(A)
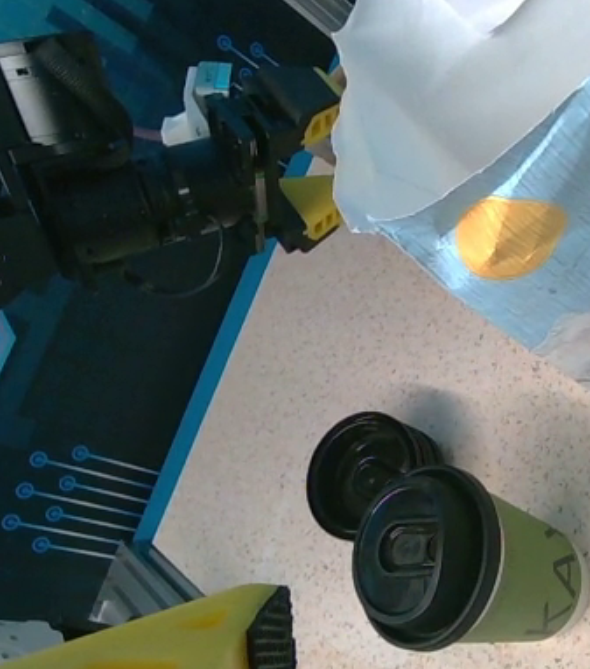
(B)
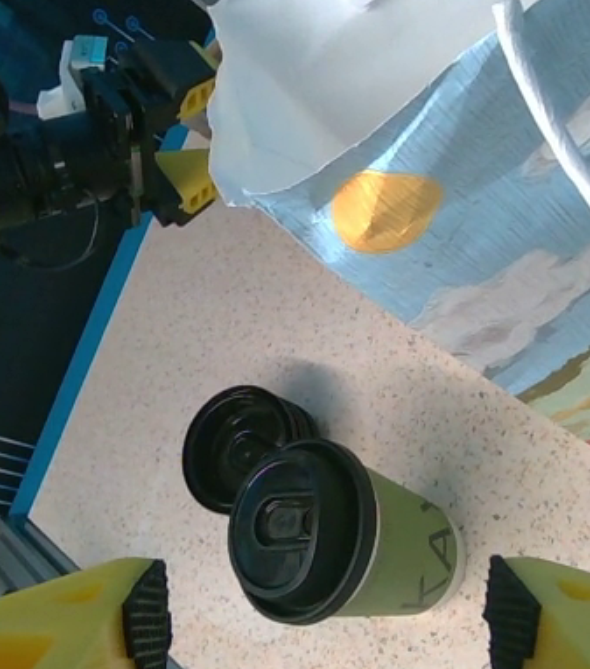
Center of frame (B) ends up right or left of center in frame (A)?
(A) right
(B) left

A

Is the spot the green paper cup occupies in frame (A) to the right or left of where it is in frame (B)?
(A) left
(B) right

B

